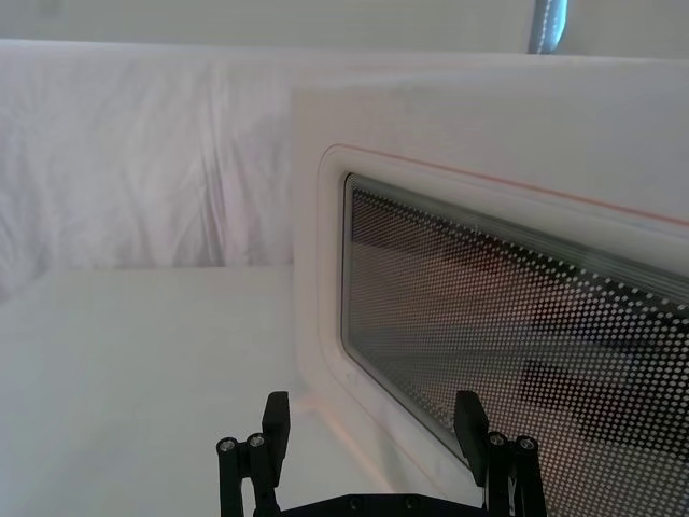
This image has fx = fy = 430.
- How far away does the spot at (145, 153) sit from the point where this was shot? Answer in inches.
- 24.0 in, roughly.
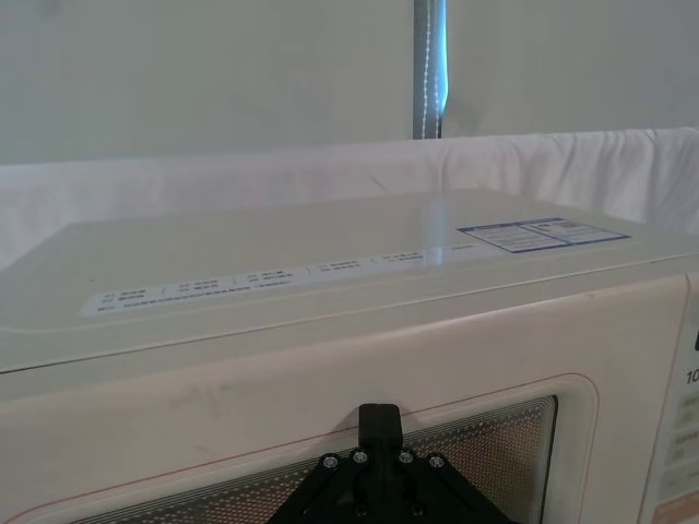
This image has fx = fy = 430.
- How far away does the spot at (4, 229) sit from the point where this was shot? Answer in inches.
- 16.8 in, roughly.
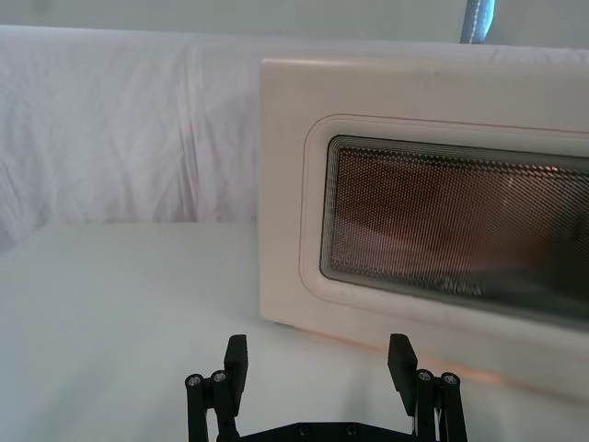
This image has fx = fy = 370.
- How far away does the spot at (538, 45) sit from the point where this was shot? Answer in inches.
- 34.5 in, roughly.
